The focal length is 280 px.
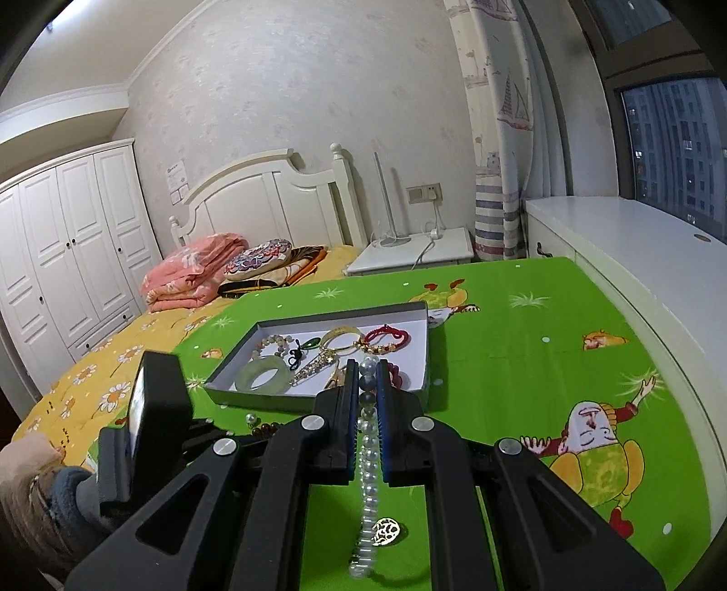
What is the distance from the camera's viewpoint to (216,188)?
1575 millimetres

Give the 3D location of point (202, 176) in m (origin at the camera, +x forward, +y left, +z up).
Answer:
(1.618, 1.167, 0.889)

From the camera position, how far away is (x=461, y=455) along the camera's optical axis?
0.060 m

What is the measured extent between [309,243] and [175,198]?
1313 mm

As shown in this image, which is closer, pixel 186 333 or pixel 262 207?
pixel 186 333

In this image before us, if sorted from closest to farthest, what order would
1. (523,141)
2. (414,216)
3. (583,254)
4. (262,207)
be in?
(583,254) < (523,141) < (414,216) < (262,207)

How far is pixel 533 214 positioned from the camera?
0.682 meters

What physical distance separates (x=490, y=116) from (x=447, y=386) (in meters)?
0.999

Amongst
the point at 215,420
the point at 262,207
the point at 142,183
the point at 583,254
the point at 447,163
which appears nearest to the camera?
the point at 215,420

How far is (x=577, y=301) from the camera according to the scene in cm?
33.1

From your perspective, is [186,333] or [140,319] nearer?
[186,333]

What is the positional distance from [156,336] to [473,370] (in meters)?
1.446

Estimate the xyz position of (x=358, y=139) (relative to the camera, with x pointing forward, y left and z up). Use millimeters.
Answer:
(1282, 35, 829)

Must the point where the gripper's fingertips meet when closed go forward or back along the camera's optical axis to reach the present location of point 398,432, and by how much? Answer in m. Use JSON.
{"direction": "back", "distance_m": 0.055}

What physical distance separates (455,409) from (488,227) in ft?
3.044

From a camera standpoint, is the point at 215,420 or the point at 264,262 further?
the point at 264,262

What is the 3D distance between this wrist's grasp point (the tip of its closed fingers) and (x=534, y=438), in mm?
176

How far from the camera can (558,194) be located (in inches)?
28.41

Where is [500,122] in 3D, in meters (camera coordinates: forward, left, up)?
(0.619, -0.386, 0.510)

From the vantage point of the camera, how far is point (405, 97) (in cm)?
111.0

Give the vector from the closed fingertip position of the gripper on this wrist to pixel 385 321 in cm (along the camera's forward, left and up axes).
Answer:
(28.2, -2.8, 0.6)

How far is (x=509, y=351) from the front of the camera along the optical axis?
0.967ft

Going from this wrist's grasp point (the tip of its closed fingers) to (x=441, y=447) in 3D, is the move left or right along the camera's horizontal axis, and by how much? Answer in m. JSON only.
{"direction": "right", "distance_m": 0.019}

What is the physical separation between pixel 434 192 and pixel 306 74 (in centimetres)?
98.9

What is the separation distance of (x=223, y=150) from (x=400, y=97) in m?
1.171

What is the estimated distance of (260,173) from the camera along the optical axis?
4.768ft

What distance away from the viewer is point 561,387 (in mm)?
222
